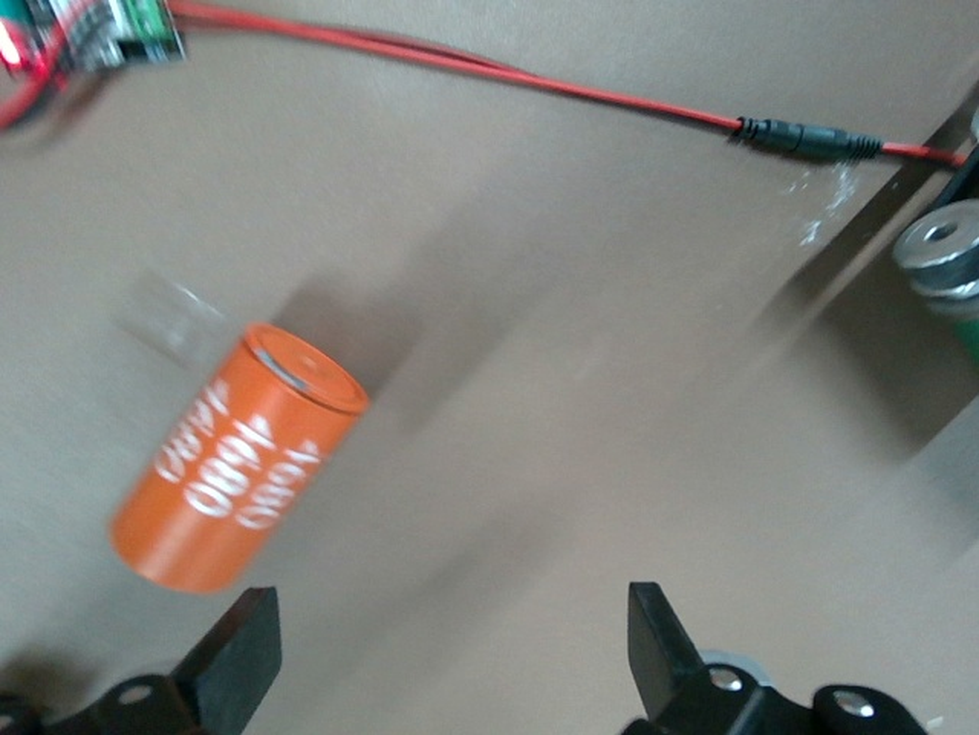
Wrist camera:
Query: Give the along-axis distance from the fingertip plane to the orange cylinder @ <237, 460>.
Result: 0.016m
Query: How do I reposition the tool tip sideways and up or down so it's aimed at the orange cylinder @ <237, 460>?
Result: 0.067m left, 0.035m up
